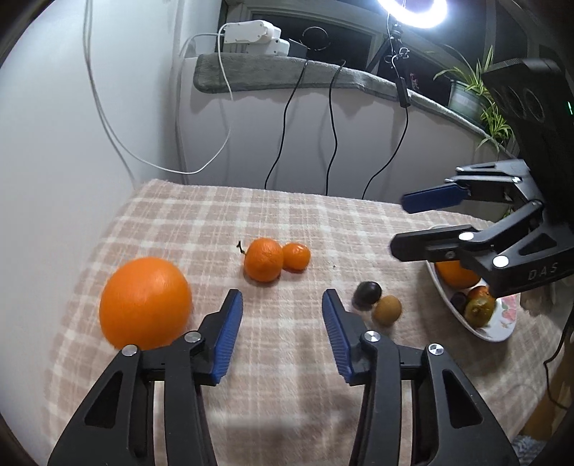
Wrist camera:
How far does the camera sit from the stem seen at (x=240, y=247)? 216 mm
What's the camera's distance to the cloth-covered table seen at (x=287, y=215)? 263 mm
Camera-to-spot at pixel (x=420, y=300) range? 193 mm
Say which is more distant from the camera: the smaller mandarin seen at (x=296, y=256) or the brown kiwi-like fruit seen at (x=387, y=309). the smaller mandarin
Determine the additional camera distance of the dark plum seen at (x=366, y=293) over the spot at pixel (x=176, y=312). 52 mm
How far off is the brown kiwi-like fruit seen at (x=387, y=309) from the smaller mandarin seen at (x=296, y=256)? 94 mm
